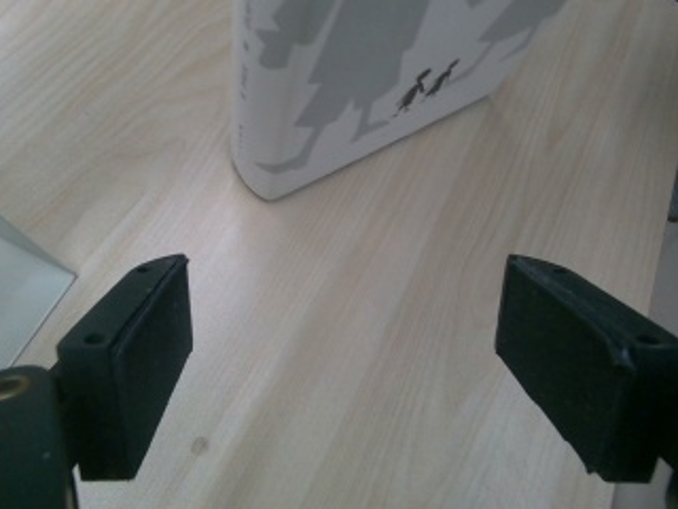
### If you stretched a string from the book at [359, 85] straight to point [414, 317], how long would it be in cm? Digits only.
9.9

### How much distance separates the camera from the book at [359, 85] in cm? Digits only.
17.1

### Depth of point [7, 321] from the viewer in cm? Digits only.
16.7

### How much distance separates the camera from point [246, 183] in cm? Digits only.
20.7

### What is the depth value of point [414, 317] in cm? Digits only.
20.4

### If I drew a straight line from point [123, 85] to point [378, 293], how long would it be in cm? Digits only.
16.2

